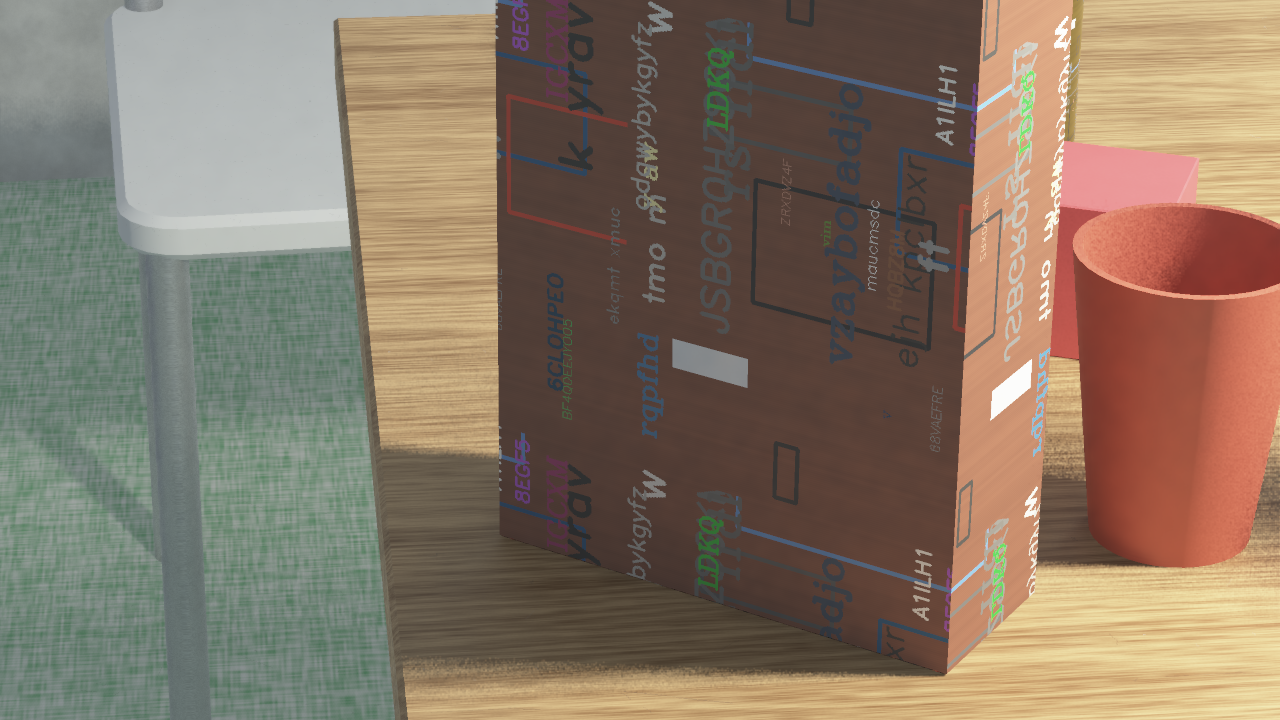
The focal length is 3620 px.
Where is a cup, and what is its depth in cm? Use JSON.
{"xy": [1177, 377], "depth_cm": 109.1}
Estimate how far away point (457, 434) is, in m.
1.205
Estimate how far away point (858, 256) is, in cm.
102.8
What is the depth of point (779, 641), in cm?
108.4
